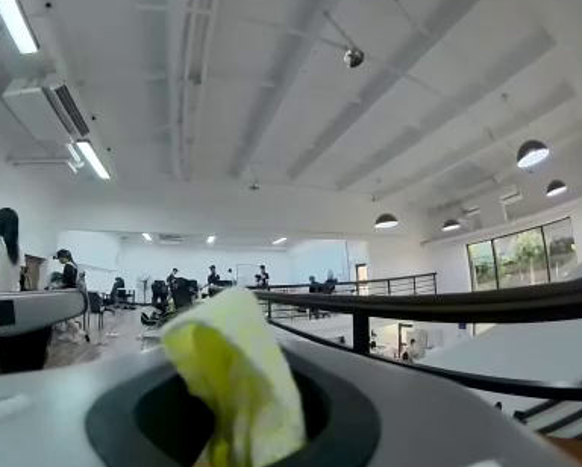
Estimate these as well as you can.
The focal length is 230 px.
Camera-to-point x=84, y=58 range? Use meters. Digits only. 1.62
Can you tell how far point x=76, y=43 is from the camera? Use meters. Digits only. 1.40
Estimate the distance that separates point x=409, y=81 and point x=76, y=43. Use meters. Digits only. 4.58
